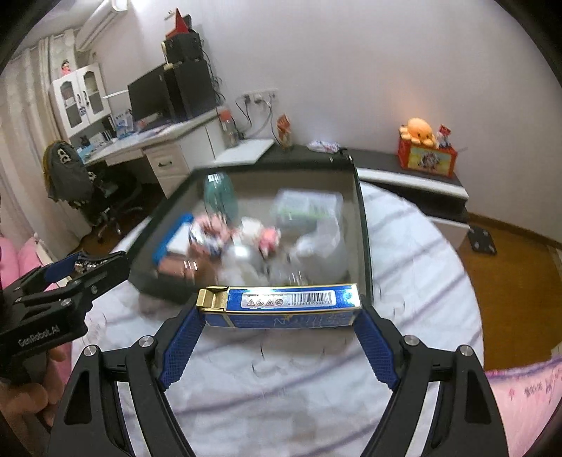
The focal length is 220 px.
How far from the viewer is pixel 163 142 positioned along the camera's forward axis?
0.96m

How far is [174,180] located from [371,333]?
51.40 inches

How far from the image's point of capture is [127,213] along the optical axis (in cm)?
184.6

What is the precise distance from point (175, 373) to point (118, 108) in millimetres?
2533

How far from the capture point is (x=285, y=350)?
18.0cm

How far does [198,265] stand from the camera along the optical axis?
0.21 meters

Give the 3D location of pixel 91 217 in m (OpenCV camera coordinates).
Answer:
(-1.710, -0.214, 1.446)

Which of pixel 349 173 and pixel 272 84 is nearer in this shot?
pixel 349 173

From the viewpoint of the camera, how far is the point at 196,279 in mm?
200

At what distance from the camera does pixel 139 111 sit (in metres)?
1.25

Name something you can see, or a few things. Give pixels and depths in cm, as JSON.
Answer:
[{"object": "dark open box", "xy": [361, 218], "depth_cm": 21.7}]

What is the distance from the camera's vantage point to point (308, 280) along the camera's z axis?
198 mm

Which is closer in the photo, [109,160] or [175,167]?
[175,167]

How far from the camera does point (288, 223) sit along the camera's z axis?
264 millimetres

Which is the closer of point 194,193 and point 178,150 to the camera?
point 194,193

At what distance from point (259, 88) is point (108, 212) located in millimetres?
1607

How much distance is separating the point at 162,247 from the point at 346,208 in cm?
27.5

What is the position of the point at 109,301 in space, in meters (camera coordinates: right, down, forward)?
(-0.243, 0.087, 0.235)
